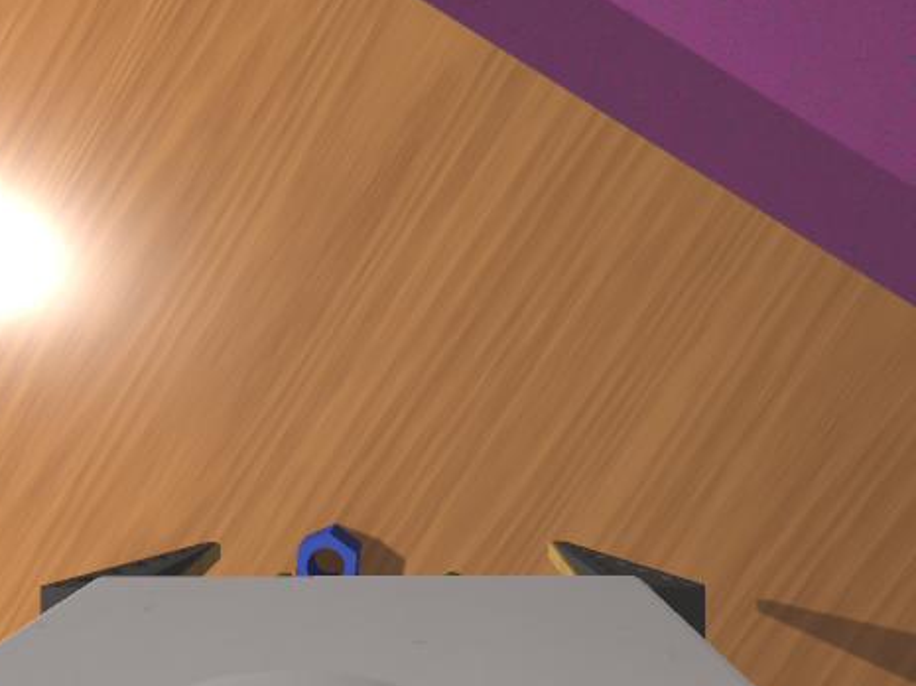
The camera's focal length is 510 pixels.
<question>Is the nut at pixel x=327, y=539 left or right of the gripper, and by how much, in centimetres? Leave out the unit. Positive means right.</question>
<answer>-3.8</answer>
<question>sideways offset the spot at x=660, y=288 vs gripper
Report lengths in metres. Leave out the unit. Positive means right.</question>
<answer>0.142</answer>
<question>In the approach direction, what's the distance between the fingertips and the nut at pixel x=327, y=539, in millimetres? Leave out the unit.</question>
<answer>120</answer>
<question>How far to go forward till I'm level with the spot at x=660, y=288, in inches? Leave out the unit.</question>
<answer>4.9</answer>
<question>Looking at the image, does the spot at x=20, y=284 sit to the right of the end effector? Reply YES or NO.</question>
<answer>NO</answer>
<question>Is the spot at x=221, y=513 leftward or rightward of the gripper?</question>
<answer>left</answer>
